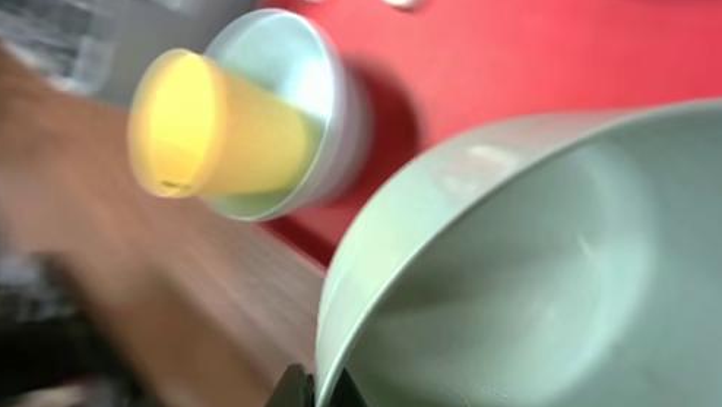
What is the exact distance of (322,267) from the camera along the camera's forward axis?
273 millimetres

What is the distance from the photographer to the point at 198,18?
319 millimetres

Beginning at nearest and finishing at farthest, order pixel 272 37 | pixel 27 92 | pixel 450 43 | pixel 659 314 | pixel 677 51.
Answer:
pixel 659 314 < pixel 677 51 < pixel 450 43 < pixel 272 37 < pixel 27 92

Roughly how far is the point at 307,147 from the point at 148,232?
20.1 cm

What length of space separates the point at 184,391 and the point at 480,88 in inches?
11.87

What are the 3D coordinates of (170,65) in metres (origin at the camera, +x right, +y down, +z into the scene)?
(-0.101, -0.073, 0.243)

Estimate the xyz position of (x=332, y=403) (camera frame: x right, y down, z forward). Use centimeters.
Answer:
(-0.5, 3.2, 7.4)

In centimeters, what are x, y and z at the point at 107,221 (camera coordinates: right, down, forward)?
(-24.2, 1.7, 43.0)

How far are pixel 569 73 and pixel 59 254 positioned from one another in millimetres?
504

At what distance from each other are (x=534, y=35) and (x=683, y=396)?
16.4 centimetres

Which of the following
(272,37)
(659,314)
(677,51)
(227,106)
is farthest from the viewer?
(272,37)

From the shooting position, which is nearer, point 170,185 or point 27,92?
point 170,185

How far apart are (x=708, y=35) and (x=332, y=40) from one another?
7.21 inches

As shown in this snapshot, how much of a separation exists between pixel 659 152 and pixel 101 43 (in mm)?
294

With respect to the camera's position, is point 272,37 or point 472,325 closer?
point 472,325

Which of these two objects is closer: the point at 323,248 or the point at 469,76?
the point at 469,76

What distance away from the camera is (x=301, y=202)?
258 mm

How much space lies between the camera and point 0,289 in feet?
1.688

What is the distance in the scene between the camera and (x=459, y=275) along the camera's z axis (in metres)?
0.136

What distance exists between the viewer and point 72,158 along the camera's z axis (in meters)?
0.478

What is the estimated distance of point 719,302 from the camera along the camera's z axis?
12.2 centimetres

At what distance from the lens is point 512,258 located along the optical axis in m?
0.138

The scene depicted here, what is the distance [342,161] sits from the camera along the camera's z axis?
0.262 metres
